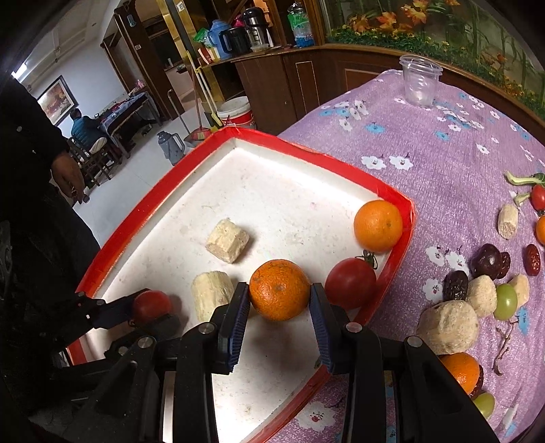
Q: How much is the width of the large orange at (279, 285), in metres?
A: 0.033m
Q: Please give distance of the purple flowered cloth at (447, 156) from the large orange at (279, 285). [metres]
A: 0.244m
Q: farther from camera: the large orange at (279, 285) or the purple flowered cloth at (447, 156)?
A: The purple flowered cloth
